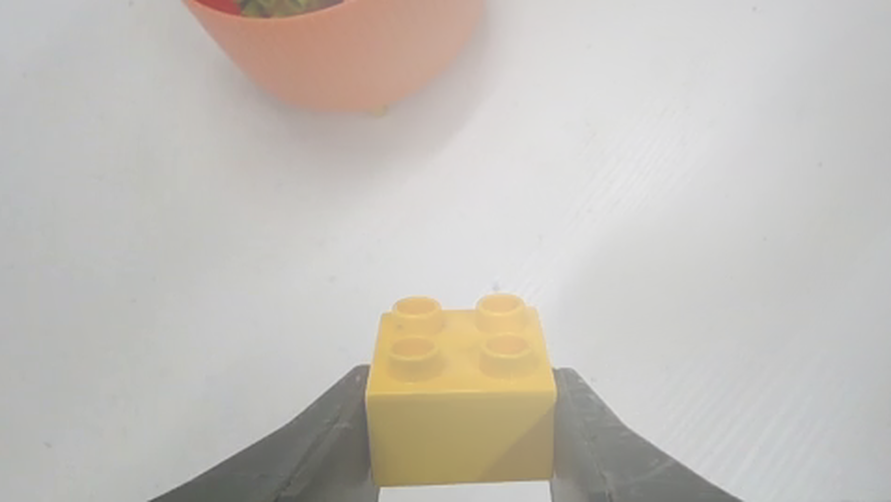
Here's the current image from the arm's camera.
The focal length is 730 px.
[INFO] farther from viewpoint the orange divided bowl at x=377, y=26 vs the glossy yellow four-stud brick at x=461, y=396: the orange divided bowl
